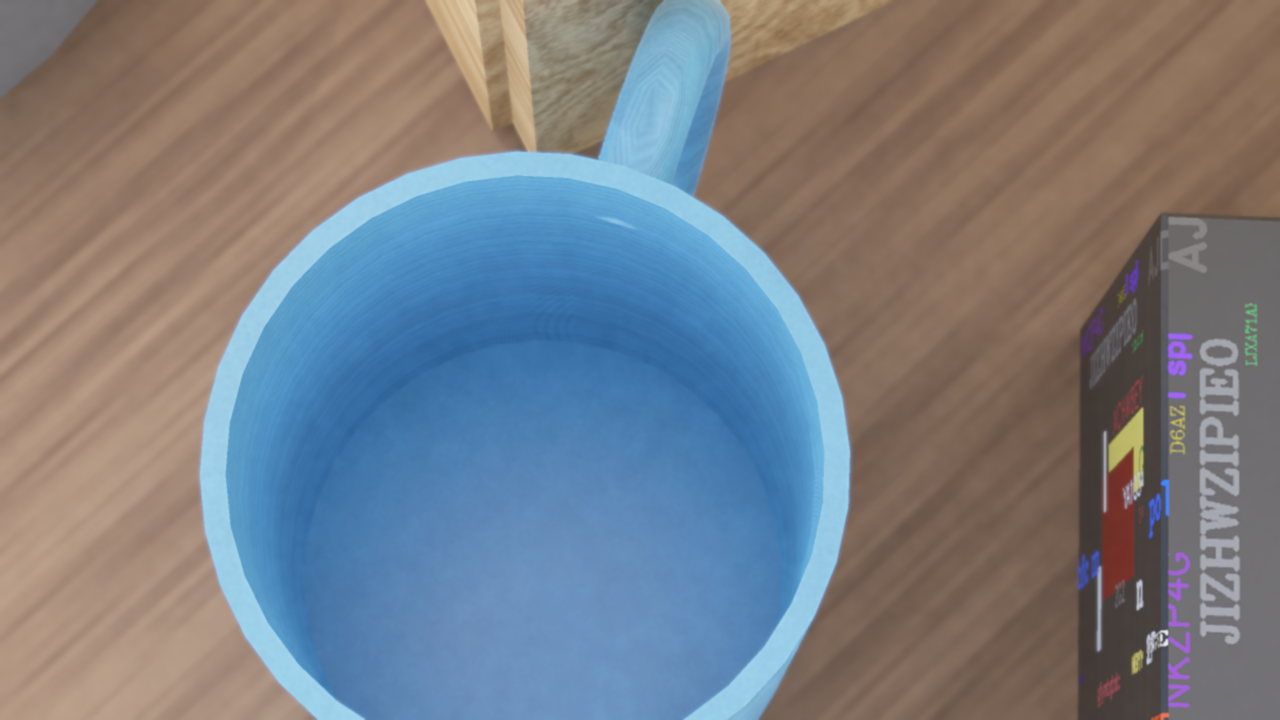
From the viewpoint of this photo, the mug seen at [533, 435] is 43.4 cm away.
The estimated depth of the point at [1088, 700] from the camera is 41.9 cm.
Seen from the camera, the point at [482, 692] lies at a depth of 42.5 cm.
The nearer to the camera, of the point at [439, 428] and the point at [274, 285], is the point at [274, 285].
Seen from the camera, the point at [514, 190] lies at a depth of 35.6 cm.
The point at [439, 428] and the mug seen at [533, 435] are 1.4 cm apart.
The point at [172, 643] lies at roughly 43.1 cm from the camera.
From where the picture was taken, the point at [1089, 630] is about 42.1 cm away.
